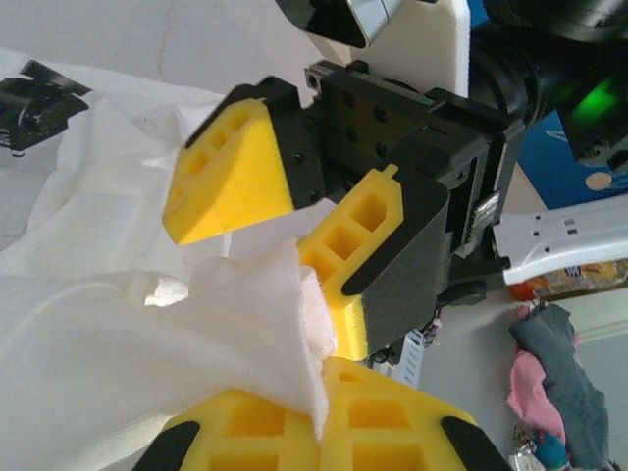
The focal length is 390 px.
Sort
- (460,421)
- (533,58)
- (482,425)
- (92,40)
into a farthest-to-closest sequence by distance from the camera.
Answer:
(482,425) → (92,40) → (533,58) → (460,421)

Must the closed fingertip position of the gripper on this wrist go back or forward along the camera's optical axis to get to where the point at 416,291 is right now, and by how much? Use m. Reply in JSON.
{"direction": "forward", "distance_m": 0.022}

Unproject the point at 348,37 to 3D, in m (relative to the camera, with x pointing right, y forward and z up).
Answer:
(0.011, 0.122, 0.063)

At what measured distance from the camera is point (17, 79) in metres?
0.24

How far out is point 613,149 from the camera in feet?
0.58

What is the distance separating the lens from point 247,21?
476 millimetres

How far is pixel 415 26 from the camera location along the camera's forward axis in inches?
4.83

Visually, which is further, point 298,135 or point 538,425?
point 538,425

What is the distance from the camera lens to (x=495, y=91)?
15.4 cm

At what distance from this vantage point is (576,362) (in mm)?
664

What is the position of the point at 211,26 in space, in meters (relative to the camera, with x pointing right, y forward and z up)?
(-0.115, 0.428, 0.234)

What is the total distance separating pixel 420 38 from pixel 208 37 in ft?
1.19

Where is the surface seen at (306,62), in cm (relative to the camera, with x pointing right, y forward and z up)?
(-1.1, 53.6, 24.1)

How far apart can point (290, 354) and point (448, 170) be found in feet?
0.21

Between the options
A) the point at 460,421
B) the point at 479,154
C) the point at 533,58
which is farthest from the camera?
the point at 533,58

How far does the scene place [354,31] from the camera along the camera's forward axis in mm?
118

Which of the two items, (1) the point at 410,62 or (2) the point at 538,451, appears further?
(2) the point at 538,451

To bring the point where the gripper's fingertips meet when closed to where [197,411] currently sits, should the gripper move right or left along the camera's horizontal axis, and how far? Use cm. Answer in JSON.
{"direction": "left", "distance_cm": 2.2}

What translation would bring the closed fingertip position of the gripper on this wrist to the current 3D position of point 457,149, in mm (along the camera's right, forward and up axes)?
(38, 14, 59)

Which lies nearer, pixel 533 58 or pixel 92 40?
pixel 533 58

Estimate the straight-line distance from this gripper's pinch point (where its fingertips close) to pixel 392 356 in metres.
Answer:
0.38

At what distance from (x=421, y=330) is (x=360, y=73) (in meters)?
0.43

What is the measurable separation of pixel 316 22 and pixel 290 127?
4.4 cm

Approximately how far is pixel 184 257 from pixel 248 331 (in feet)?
0.81

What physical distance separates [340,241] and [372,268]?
0.01 meters

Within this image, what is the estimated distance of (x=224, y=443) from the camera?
0.06 m

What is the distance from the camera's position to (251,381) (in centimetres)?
7.7
